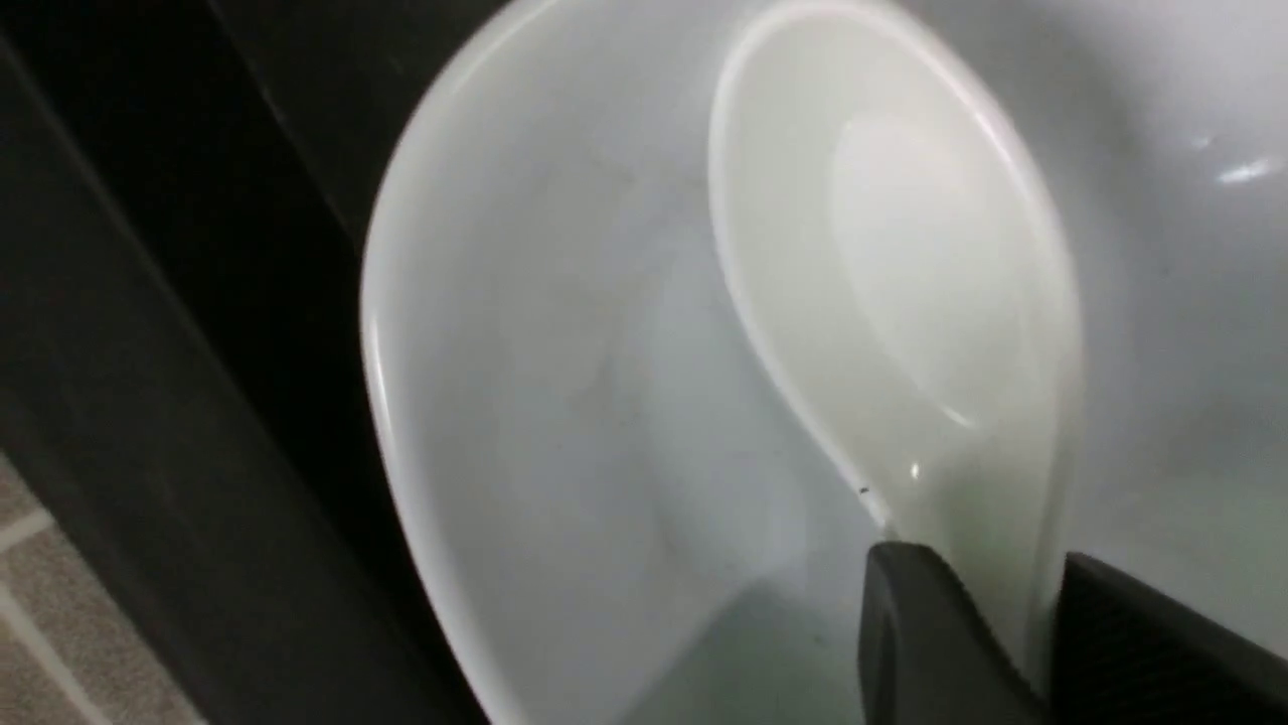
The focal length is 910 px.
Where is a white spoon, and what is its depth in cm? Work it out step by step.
Pixel: (907, 281)
Edge pixels: (787, 402), (1073, 272)
Apparent span = sqrt((1073 - 787)**2 + (402 - 272)**2) = 314 px
Real span ~ 4.3 cm
Distance from the camera = focal length * real span / apparent span = 910 * 4.3 / 314 = 12.5 cm
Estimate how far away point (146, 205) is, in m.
0.089
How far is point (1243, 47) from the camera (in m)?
0.118
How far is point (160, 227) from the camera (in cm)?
8.9
